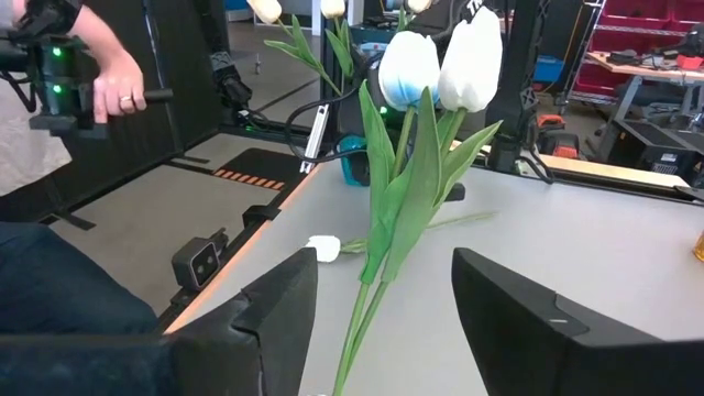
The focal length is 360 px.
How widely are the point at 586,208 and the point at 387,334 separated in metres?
0.466

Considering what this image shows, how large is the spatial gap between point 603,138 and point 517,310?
285.2 centimetres

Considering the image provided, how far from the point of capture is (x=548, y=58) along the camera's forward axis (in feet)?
11.484

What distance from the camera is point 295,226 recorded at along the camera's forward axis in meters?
0.537

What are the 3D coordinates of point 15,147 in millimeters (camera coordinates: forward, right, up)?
(1521, -1471, 224)

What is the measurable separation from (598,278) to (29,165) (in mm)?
2132

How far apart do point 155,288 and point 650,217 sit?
5.328 ft

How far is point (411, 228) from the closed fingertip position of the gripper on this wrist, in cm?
7.2

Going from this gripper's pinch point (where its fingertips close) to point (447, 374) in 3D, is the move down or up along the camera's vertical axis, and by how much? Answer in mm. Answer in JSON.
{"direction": "down", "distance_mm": 153}

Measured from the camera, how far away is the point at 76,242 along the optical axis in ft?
5.516

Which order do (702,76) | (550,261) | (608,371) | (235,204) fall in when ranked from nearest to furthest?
(608,371)
(550,261)
(235,204)
(702,76)

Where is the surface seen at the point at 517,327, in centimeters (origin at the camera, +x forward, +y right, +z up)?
(7.1, 3.3, -2.6)

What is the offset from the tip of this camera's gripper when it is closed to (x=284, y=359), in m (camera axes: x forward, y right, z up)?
(-0.037, -0.025, -0.014)

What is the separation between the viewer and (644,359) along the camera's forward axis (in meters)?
0.044

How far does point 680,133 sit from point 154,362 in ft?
9.053

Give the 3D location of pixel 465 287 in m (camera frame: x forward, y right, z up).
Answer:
(0.094, 0.030, -0.023)

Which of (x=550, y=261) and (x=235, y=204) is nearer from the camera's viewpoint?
(x=550, y=261)

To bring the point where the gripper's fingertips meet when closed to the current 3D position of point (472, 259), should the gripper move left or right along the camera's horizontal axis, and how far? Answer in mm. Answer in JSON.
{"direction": "right", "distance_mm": 22}

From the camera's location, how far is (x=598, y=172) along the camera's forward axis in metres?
0.727

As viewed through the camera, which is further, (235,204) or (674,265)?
(235,204)

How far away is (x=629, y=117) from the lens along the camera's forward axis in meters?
2.851

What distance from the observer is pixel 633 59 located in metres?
2.517

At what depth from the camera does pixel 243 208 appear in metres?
1.981

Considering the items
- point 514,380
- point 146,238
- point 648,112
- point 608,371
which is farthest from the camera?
point 648,112

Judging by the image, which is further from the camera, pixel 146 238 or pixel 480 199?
pixel 146 238

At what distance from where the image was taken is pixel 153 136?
2305mm

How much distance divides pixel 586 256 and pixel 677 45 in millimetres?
3324
